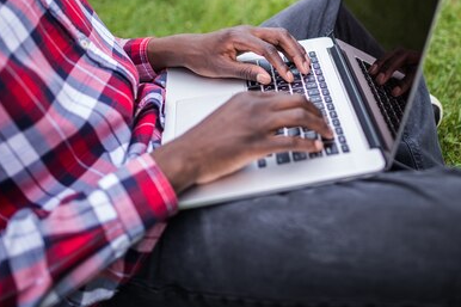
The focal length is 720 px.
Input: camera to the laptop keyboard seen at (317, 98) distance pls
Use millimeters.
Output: around 809 mm
